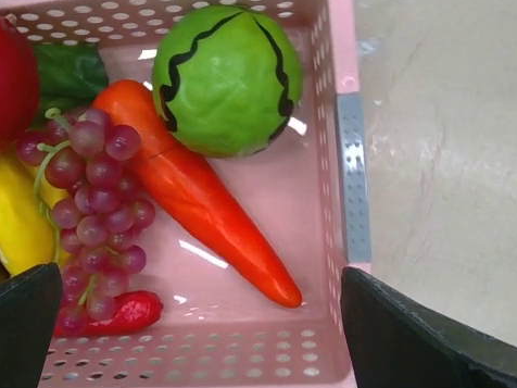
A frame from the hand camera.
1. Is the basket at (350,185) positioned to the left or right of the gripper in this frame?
Right.
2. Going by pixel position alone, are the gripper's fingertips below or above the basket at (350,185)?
Below.
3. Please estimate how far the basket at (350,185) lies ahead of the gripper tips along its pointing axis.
Roughly 7.0 cm.
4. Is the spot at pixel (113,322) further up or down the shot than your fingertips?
Down.
